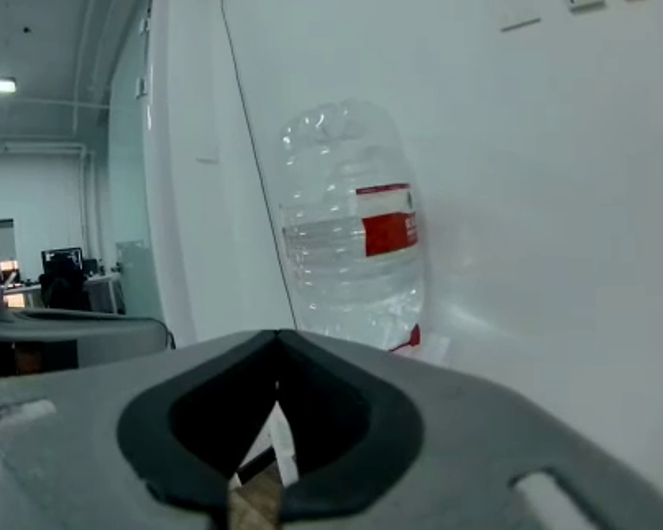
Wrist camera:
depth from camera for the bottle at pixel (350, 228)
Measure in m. 0.372 metres
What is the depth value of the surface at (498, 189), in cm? 43.7 centimetres
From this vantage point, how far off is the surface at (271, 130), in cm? 68.3 centimetres
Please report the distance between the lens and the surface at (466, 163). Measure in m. 0.453 metres
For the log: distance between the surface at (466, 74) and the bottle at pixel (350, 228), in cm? 40.6 centimetres
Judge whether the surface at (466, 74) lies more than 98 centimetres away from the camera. no
